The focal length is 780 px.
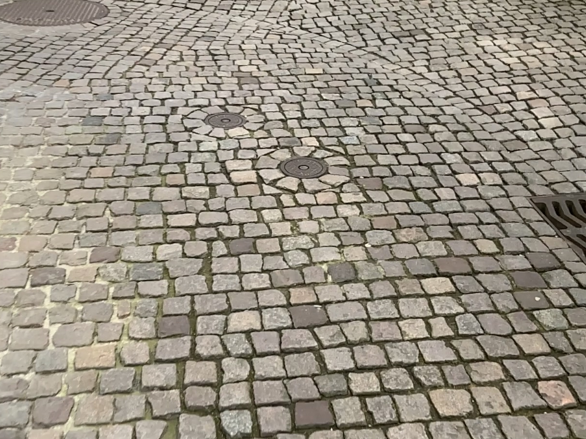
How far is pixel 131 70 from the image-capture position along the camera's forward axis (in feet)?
13.6

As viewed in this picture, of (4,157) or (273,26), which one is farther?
(273,26)

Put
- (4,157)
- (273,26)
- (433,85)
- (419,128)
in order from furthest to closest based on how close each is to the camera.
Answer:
(273,26) > (433,85) > (419,128) > (4,157)

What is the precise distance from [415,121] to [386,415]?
1927 millimetres

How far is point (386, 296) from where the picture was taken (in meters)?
2.42

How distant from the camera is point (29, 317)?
2.28m

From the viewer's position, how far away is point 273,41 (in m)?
4.61

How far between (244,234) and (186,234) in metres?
0.20

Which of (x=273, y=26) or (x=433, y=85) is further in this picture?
(x=273, y=26)

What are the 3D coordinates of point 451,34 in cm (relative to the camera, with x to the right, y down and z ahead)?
(98, -115, 473)

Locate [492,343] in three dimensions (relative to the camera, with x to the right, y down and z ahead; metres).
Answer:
(0.57, 0.35, 2.23)

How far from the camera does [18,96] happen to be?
3759mm

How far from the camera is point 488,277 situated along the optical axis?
2524 millimetres

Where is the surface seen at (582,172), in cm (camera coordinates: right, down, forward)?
(121, -20, 320)

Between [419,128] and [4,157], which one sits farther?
[419,128]

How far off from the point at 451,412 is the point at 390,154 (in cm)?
153

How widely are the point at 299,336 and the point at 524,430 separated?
660 mm

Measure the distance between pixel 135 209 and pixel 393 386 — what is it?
126 centimetres

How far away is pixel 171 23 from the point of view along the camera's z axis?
4.92 metres

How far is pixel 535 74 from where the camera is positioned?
4.14m

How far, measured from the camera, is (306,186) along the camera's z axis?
3048 mm

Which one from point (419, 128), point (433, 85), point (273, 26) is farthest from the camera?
point (273, 26)

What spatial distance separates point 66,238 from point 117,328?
0.57 metres
